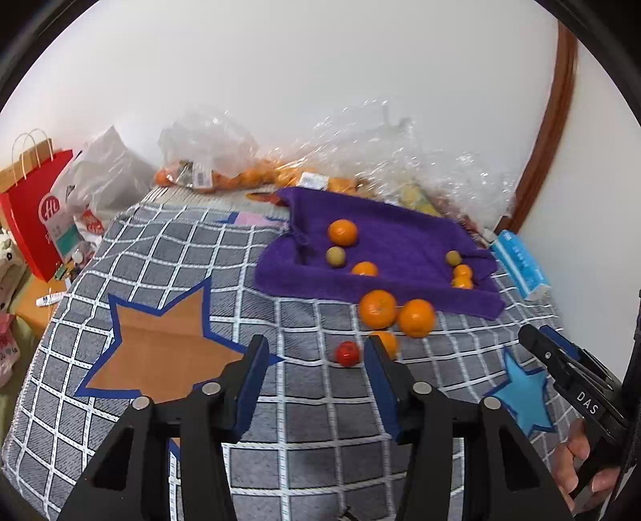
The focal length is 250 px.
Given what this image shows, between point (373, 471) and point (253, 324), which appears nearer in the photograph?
point (373, 471)

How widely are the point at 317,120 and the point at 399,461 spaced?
563 mm

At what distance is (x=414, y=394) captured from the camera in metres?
0.071

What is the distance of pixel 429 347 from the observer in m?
0.255

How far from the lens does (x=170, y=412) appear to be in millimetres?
64

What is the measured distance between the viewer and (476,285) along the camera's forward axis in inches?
13.88

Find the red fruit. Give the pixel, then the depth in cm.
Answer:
[347,354], 21.5 cm

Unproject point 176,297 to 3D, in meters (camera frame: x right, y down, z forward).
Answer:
(-0.146, 0.021, 0.229)

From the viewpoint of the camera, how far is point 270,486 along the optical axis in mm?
128

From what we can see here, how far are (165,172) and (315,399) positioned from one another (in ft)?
1.441

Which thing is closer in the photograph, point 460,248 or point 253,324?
point 253,324

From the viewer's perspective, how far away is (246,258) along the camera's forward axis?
288 millimetres

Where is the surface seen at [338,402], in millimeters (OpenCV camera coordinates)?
(18, 104, 188)

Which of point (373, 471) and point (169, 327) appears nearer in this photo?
point (373, 471)

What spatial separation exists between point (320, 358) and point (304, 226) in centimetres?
20.9

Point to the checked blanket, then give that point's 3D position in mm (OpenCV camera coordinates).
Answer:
[168,248], at (-189, -38, 273)

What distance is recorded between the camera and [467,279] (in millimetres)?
319

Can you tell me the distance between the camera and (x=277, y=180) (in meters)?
0.450

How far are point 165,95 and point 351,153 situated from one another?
0.431 m
